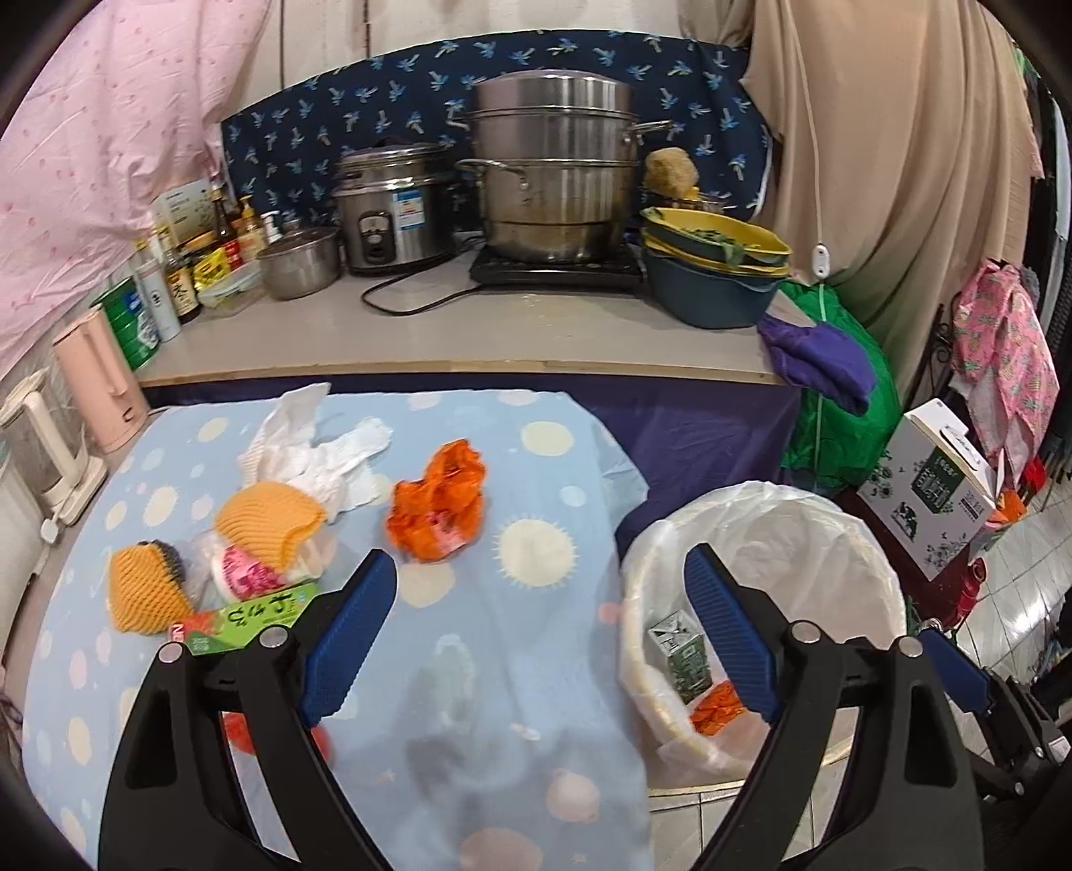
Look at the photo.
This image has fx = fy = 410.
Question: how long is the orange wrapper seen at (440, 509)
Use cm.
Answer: 9.3 cm

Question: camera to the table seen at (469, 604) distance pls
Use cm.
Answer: 28.5 cm

